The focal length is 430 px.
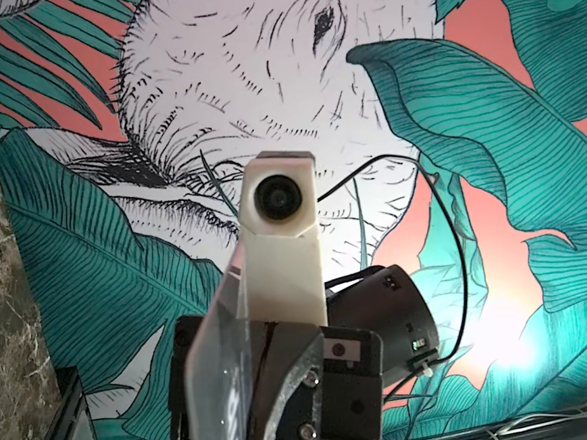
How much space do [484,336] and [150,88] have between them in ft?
2.219

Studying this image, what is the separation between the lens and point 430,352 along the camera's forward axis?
0.893ft

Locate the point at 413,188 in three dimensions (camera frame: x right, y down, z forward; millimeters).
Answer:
(176, -42, 728)

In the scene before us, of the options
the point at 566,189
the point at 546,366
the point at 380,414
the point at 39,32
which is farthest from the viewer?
the point at 546,366

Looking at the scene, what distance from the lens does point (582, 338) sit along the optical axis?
855 millimetres

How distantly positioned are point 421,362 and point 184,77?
1.628 feet

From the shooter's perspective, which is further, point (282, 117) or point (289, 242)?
point (282, 117)

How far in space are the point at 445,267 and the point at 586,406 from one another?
0.398 meters

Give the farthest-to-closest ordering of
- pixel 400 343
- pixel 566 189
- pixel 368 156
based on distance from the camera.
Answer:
pixel 566 189 > pixel 368 156 > pixel 400 343

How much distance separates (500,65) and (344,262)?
0.349 metres

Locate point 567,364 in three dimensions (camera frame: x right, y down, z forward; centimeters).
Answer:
(47.4, 24.8, 85.9)

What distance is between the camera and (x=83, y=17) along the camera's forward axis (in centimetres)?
56.9

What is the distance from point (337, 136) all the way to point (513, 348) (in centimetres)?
47.7

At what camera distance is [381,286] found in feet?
0.945

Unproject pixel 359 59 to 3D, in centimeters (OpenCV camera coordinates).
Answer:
(8.5, -21.3, 67.8)

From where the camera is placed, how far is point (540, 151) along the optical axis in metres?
0.769

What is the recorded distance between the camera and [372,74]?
68.6cm

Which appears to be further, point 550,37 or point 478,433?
point 478,433

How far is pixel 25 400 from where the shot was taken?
43.4 centimetres

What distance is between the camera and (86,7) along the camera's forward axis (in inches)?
22.39

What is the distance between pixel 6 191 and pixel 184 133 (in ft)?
0.910

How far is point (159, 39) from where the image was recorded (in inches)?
23.62
